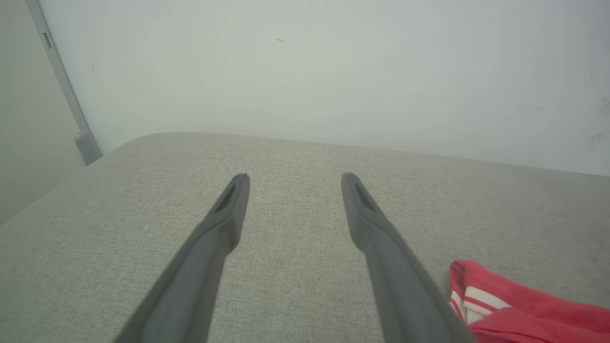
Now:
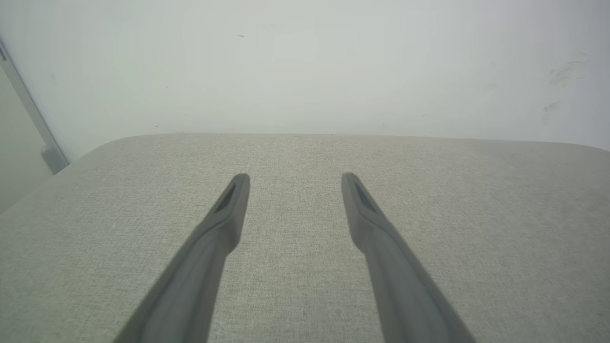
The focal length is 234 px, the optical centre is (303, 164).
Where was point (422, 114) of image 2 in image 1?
[458, 132]
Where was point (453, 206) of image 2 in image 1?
[501, 242]
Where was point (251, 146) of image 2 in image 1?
[283, 153]
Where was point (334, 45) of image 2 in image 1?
[373, 55]
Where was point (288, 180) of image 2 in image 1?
[322, 195]
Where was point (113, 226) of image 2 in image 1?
[146, 227]
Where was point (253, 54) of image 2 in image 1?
[290, 59]
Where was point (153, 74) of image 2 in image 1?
[189, 72]
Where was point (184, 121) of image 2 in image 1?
[214, 120]
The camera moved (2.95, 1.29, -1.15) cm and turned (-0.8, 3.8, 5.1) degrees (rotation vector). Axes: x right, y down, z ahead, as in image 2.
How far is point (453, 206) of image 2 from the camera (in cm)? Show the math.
In image 1: (501, 242)
Lens distortion: too large to triangulate
Estimated depth ≈ 28.0 cm
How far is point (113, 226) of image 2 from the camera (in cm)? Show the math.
In image 1: (146, 227)
Lens distortion: too large to triangulate
Estimated depth ≈ 25.3 cm
